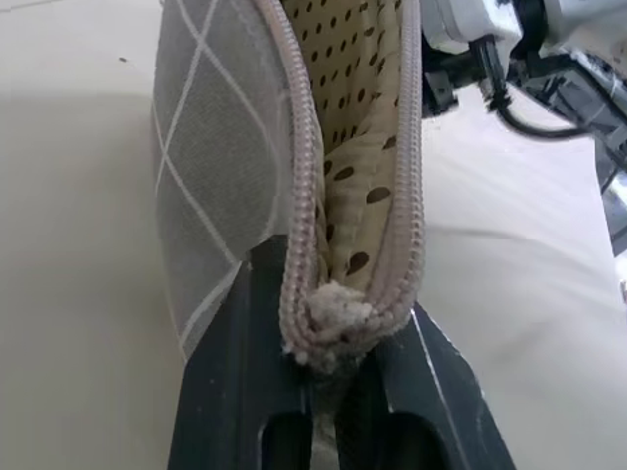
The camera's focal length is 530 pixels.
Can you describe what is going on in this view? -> A grey fabric item with pale crisscross lines is held open-side up between dark gripper fingers, showing a beige lining with dark spots. Behind it is a plain pale surface. Some white and black equipment with a cable is visible at the upper right.
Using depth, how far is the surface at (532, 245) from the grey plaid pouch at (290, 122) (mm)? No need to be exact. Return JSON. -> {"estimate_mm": 348}
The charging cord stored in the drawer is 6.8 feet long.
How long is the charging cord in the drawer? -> The charging cord is 6.8 feet long.
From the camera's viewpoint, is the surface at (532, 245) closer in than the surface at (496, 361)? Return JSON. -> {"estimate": false}
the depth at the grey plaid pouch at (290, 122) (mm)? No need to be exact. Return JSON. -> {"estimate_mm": 87}
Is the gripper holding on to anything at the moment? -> Yes, the end of a zippered fabric pouch.
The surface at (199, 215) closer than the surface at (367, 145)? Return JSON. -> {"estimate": false}
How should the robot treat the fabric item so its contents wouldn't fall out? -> Keep its open side facing up.
